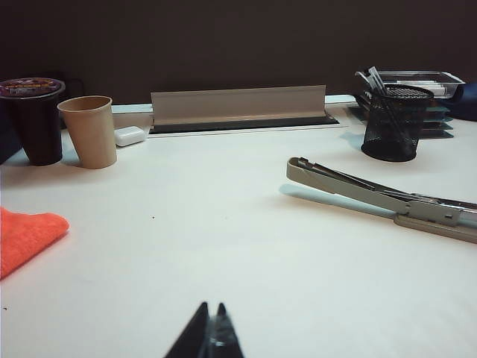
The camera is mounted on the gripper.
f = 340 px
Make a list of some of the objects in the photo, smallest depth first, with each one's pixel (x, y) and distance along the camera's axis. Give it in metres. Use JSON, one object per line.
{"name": "orange cloth", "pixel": [23, 236], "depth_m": 0.334}
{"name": "gray stapler", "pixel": [456, 219], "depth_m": 0.361}
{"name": "black cup", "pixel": [30, 104], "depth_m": 0.464}
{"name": "brown paper cup", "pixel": [89, 120], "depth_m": 0.473}
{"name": "black mesh pen holder", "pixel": [394, 126], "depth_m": 0.513}

